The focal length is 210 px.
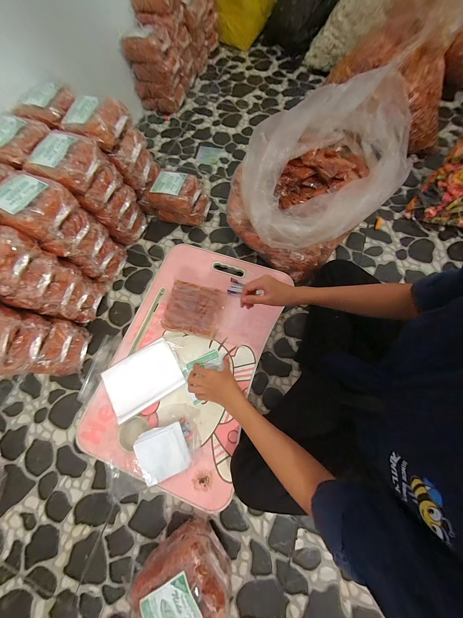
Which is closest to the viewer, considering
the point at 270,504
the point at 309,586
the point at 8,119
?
the point at 270,504

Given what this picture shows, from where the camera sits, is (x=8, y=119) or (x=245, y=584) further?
(x=8, y=119)

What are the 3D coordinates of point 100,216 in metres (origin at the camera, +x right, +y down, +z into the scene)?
(-0.342, -0.242, 0.560)

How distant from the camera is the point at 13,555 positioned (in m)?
0.466

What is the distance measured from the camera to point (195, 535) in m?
0.410

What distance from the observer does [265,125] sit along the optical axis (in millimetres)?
471

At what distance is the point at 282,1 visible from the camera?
0.764 metres

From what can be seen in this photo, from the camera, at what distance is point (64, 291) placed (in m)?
0.511

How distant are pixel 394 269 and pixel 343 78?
55.5cm

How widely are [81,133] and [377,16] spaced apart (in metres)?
0.981

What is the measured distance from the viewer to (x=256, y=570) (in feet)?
1.459

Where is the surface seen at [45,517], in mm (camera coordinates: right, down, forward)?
(-425, 475, 487)

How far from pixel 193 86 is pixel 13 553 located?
5.129ft

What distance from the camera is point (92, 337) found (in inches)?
24.16

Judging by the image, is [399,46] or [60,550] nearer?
[60,550]

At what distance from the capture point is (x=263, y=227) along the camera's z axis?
1.645ft

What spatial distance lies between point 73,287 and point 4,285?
13.1 centimetres

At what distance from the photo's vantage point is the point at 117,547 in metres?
0.467

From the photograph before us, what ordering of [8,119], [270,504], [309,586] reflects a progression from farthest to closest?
[8,119], [309,586], [270,504]

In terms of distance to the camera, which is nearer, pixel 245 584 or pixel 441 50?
pixel 245 584

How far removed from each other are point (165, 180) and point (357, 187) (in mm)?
537

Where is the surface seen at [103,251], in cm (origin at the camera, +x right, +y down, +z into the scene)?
(-35.6, -15.8, 59.1)

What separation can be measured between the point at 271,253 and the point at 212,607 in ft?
2.289
